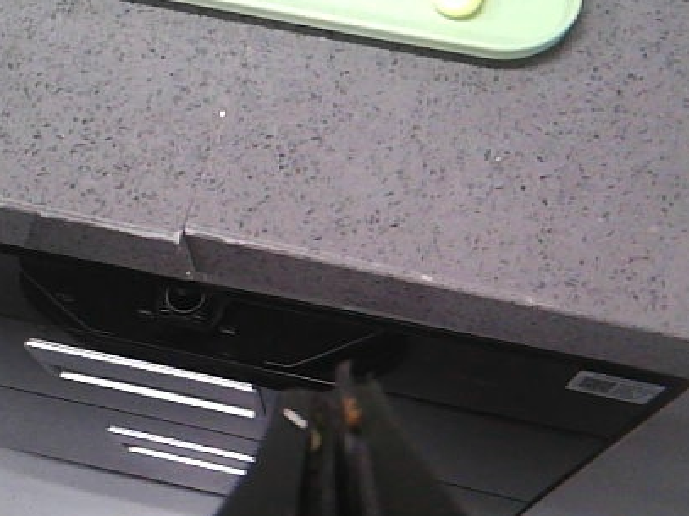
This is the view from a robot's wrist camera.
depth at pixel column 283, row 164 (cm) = 34
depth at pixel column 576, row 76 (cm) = 36
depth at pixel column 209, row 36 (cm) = 37
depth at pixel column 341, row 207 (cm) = 33
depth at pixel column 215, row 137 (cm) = 34
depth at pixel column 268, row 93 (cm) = 35
